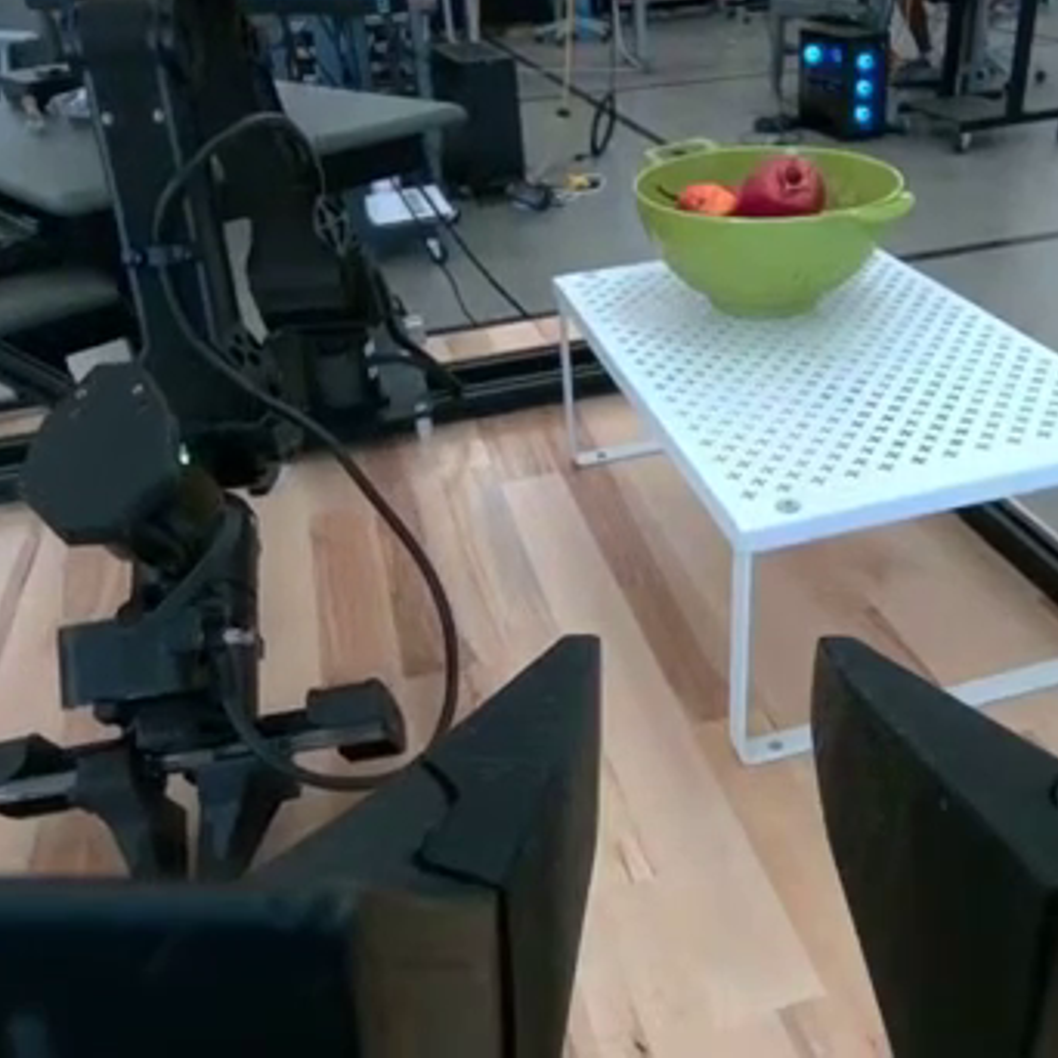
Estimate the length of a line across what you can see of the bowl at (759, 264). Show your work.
True size ≈ 12.4 cm
Edge pixels: (645, 223), (877, 238)
Apparent size = √((877 − 645)² + (238 − 223)²) = 232 px
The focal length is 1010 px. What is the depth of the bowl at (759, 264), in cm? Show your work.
Distance from the camera = focal length × true size / apparent size = 1010 × 12.4 / 232 = 54.0 cm
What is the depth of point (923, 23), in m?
4.88
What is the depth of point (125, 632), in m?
0.38
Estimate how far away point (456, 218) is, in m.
3.89
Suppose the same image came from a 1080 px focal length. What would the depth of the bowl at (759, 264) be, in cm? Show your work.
Distance from the camera = focal length × true size / apparent size = 1080 × 12.4 / 232 = 57.7 cm
